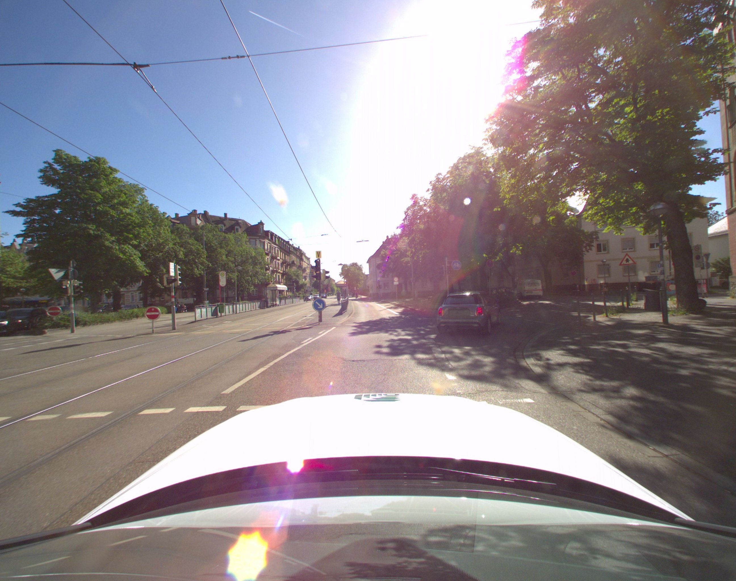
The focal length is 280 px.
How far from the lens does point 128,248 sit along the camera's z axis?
22.2 m

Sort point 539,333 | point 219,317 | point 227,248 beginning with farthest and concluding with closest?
point 227,248
point 219,317
point 539,333

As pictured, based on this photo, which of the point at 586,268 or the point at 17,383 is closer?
the point at 17,383

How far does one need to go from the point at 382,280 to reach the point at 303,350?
62.7 metres

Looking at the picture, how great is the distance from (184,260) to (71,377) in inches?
1148

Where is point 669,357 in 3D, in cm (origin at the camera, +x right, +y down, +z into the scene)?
(547, 126, 508)

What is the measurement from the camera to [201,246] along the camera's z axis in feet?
127

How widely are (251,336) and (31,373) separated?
5.19 metres

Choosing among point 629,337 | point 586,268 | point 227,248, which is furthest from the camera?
point 227,248

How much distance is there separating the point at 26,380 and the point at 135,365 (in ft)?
5.77

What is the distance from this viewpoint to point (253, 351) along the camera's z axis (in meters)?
7.35

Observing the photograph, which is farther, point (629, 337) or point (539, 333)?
point (539, 333)

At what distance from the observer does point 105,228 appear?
69.5ft

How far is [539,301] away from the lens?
23250 mm

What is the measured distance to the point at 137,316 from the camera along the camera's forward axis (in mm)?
23483

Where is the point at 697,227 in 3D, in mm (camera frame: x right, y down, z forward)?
(38334, -7182, 32548)

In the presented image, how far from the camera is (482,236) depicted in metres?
19.7

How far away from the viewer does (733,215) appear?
1628cm

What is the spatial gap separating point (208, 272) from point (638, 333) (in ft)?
140

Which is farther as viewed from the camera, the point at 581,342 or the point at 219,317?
the point at 219,317

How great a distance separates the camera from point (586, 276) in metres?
35.9

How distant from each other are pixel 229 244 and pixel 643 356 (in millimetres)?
47407

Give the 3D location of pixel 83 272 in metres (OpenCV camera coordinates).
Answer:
(-21.47, -1.20, 20.43)
